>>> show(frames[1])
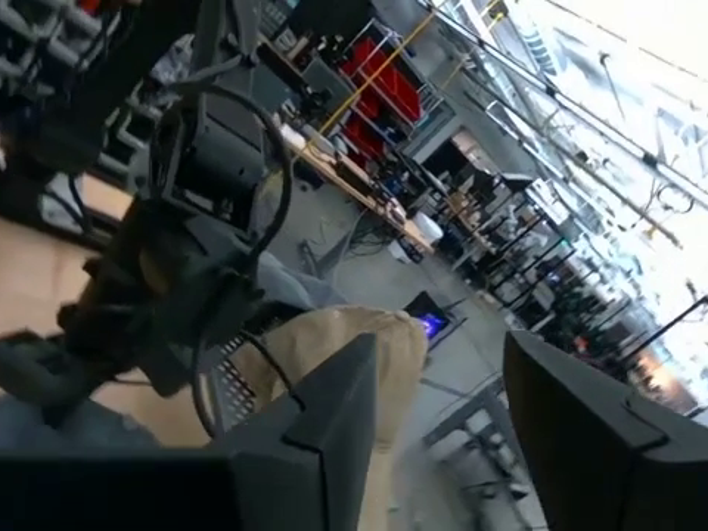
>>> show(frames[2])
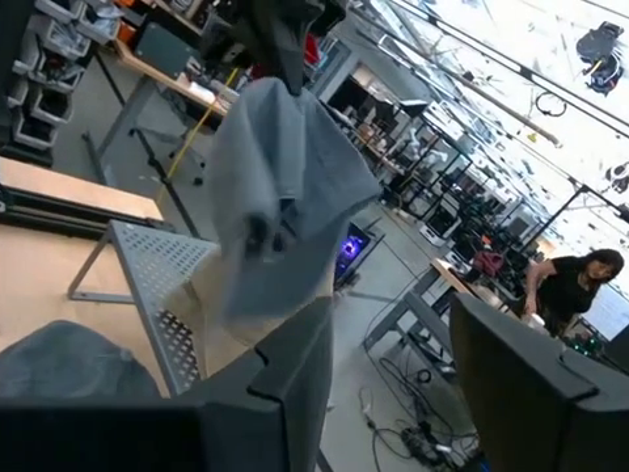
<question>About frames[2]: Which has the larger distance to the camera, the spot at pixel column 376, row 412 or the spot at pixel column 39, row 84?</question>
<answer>the spot at pixel column 376, row 412</answer>
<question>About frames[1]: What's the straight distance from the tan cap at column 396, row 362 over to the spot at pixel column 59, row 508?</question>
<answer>45.8 centimetres</answer>
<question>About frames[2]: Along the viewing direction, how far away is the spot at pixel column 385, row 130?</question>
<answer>495.7 centimetres</answer>
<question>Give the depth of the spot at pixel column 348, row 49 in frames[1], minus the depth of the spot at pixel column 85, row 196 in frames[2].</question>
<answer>410.8 centimetres</answer>
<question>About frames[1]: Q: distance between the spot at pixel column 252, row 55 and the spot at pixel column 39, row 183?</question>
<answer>38.0 centimetres</answer>
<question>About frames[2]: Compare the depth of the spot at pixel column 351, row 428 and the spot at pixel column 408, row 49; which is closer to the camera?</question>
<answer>the spot at pixel column 351, row 428</answer>
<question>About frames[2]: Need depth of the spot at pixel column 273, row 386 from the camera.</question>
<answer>6.1 centimetres</answer>
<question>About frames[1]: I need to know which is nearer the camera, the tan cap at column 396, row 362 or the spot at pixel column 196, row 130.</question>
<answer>the spot at pixel column 196, row 130</answer>
